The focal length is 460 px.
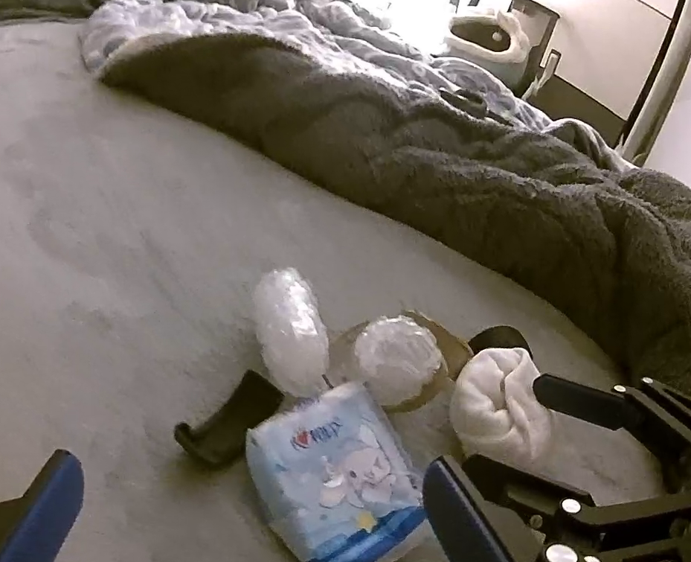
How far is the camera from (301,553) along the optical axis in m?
0.14

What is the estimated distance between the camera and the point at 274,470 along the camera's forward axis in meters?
0.16

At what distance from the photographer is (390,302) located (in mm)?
302

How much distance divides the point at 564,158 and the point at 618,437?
0.32m

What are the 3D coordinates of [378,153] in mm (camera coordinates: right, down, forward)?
(31, -111, 390)

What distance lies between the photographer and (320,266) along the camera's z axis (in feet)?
1.00

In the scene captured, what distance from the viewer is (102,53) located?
49.1cm

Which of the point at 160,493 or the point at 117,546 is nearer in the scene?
the point at 117,546

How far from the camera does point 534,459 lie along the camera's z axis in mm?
198

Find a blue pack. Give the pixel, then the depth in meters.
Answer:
(332, 483), 0.159 meters

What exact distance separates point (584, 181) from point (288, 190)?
31.5cm

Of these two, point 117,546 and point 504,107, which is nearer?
point 117,546

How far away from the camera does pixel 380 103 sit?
0.41m

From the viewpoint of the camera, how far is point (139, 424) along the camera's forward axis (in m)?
0.17

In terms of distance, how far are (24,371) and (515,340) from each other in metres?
0.29

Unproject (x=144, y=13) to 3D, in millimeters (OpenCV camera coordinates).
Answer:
(-360, -544, 731)

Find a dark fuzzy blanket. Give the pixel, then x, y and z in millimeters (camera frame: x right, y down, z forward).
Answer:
[440,152], at (91, -119, 408)

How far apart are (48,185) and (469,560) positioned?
340mm

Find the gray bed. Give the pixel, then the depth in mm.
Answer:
(76, 256), 236 mm

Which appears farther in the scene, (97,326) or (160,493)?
(97,326)
